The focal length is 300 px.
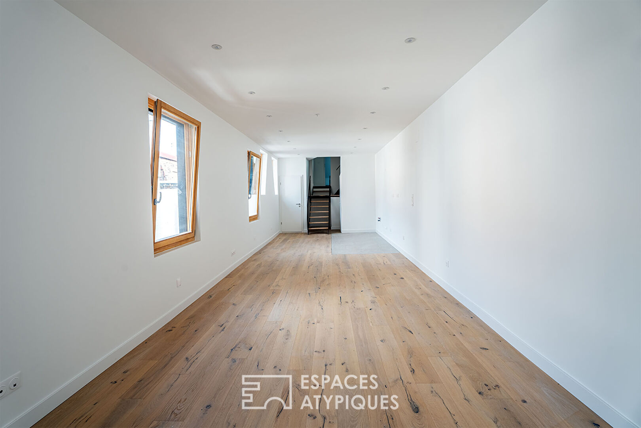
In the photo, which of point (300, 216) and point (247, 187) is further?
point (300, 216)

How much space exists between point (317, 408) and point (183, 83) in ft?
11.2

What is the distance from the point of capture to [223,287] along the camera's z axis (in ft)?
14.3

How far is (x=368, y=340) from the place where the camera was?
2.71 m

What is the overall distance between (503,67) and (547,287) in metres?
1.85

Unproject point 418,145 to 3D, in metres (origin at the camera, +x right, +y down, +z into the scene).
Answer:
(1.64, -1.15, 5.10)

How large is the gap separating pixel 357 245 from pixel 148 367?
5.90 metres

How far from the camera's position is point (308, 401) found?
6.30 ft

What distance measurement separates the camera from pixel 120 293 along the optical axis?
2.50 metres

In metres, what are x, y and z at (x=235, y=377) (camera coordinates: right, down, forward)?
(-0.61, 1.18, 2.18)

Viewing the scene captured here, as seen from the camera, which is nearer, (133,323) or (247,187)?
(133,323)

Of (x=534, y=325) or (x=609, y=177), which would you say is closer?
(x=609, y=177)

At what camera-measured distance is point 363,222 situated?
33.9 ft

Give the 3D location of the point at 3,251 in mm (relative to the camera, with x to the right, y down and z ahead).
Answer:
(-1693, 198, 1623)

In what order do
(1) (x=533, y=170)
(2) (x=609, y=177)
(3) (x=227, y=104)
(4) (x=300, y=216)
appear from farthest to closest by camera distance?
(4) (x=300, y=216) > (3) (x=227, y=104) > (1) (x=533, y=170) > (2) (x=609, y=177)

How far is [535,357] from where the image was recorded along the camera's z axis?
2.26 meters

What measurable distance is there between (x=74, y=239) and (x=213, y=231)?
2367 millimetres

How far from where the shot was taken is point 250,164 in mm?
6762

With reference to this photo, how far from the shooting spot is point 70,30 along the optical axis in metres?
2.09

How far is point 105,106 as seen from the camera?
2381mm

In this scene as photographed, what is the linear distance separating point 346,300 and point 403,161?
11.6ft

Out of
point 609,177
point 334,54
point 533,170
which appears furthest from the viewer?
point 334,54

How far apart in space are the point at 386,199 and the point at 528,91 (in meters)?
6.04
